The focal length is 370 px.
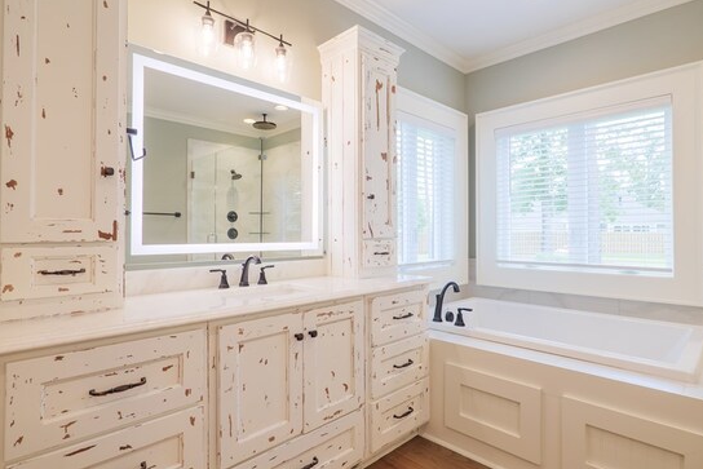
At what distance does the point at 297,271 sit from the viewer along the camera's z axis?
2.10 metres

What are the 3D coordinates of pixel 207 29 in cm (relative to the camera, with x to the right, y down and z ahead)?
(-67, -95, 170)

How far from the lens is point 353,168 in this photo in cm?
211

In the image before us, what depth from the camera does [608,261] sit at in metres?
2.66

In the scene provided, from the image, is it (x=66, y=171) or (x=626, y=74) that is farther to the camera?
(x=626, y=74)

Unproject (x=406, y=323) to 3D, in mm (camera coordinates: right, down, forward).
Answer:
(295, 479, 2007)

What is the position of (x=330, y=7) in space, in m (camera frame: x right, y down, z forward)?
(-0.13, -1.41, 2.29)

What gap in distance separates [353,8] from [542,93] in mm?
1635

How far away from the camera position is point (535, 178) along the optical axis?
3.00 m

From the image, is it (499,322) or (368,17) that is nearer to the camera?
(368,17)

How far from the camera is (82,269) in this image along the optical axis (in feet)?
3.92

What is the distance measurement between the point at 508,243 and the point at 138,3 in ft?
9.62

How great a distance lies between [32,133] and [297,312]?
40.6 inches

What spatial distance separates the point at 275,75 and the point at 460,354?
6.01ft

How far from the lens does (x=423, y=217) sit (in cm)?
293

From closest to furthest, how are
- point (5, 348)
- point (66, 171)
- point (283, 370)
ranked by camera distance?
point (5, 348) → point (66, 171) → point (283, 370)

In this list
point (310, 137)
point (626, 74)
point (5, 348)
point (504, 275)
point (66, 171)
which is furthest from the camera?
point (504, 275)

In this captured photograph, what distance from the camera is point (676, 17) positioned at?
238 centimetres

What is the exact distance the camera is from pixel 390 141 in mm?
2276

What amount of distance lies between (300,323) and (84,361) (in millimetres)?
706

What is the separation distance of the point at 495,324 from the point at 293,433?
6.90 feet

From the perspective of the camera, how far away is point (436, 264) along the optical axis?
3.01 metres

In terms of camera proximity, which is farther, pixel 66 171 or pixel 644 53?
pixel 644 53
